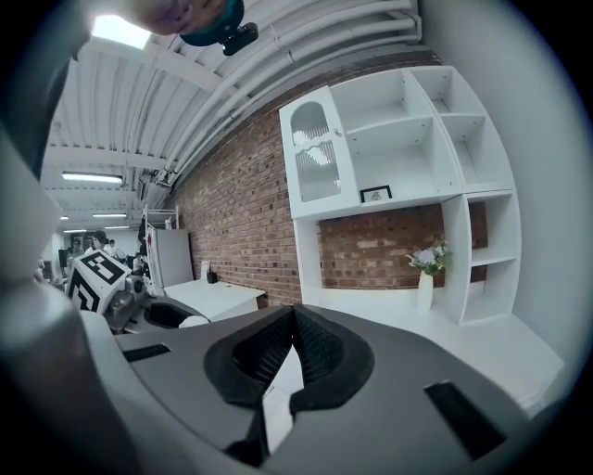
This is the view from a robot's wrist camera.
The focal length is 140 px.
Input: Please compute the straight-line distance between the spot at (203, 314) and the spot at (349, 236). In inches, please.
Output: ~41.6 in.
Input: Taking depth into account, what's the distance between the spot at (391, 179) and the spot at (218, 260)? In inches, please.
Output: ~69.5 in.
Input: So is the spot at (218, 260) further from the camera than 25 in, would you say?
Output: Yes.
